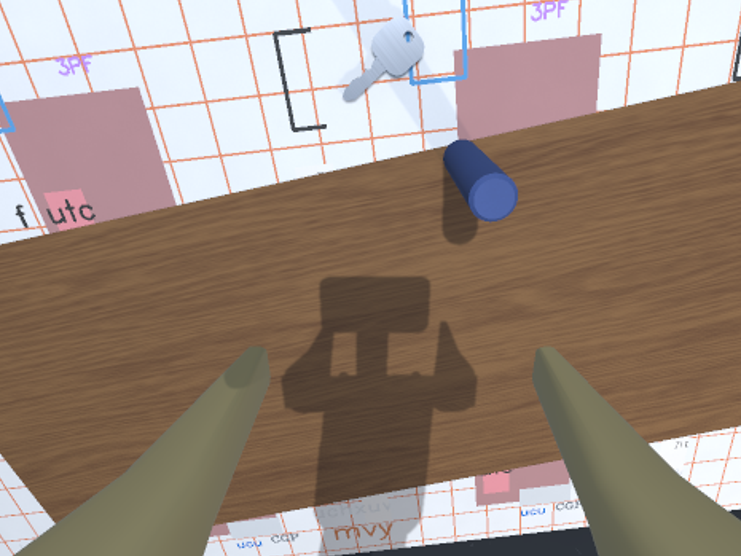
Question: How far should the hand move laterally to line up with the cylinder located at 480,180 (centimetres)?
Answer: 2.5 centimeters to the right

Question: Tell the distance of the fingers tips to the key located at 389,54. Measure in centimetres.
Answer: 15.0 centimeters

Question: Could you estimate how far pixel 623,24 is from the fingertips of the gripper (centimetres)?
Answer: 18.5 centimeters

